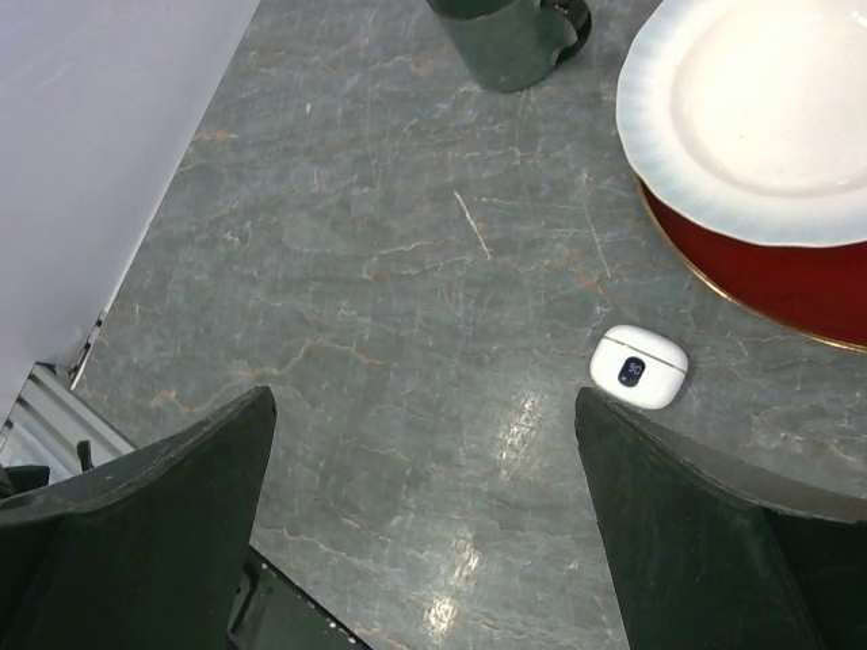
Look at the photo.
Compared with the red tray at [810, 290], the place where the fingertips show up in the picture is lower.
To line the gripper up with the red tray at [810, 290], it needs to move 0.223 m to the right.
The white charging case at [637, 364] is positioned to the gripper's right.
